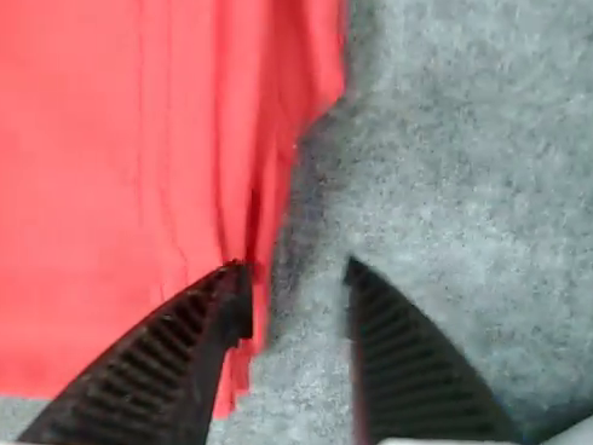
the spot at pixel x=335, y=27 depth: 13.3cm
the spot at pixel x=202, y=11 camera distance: 11.8cm
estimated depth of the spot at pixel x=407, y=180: 15.1cm
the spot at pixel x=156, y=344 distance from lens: 9.6cm
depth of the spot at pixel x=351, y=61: 14.0cm
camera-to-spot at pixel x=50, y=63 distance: 12.2cm
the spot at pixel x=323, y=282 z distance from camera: 16.2cm
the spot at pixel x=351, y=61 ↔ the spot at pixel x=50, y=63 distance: 7.2cm
